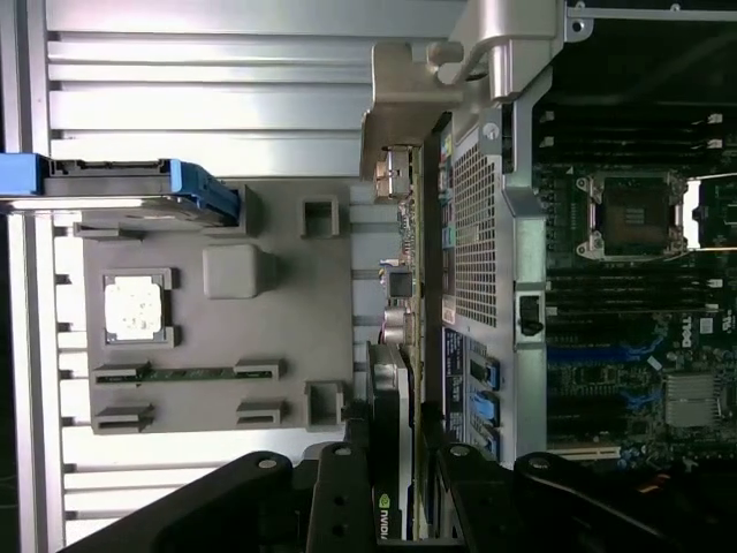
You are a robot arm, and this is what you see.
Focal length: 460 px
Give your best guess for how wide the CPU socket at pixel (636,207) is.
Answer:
Approx. 8.1 centimeters
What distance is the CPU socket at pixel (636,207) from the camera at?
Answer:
Approx. 38.0 centimeters
